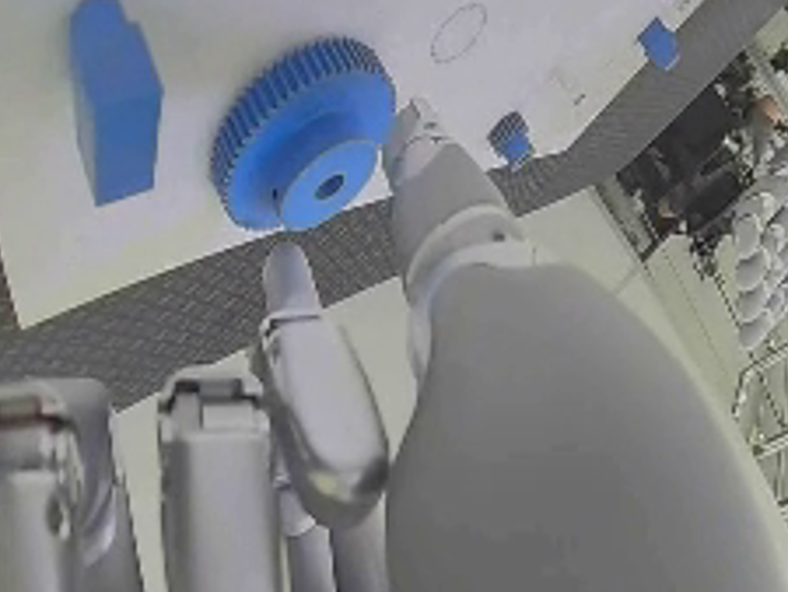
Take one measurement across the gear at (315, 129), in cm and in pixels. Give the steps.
Physical size: about 5.5 cm
Opposite edges: (219, 194), (388, 81)
Size in the image = sqrt((388 - 219)^2 + (194 - 81)^2) = 203 px
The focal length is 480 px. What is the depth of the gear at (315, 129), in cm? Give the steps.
Distance = focal length * physical size / size in the image = 480 * 5.5 / 203 = 13.0 cm
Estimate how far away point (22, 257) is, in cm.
10.1
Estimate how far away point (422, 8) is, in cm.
13.0
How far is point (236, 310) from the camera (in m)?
0.25
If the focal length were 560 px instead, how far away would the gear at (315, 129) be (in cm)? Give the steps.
Distance = focal length * physical size / size in the image = 560 * 5.5 / 203 = 15.2 cm
